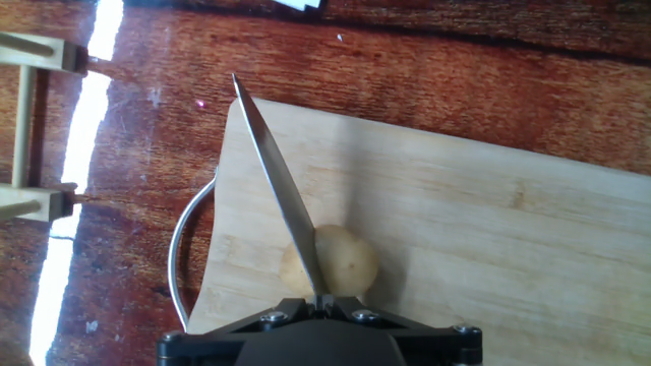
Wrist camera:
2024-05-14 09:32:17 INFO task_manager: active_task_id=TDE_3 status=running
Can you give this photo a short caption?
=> A knife held over a potato on a wooden cutting board.
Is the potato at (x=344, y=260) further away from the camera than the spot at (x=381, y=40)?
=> no
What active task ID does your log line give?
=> TDE_3
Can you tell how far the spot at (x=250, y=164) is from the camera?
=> 12.6 inches
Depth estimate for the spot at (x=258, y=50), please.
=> 13.0 inches
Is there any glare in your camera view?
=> Yes, a bright white streak of reflected light runs down the left side of the shiny surface.
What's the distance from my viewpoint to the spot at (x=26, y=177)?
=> 13.5 inches
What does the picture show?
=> It looks down on a light wooden board on a glossy reddish-brown wood-grain surface, with a knife blade across a potato, a dark gripper at the bottom edge and part of a pale wooden frame at the left.
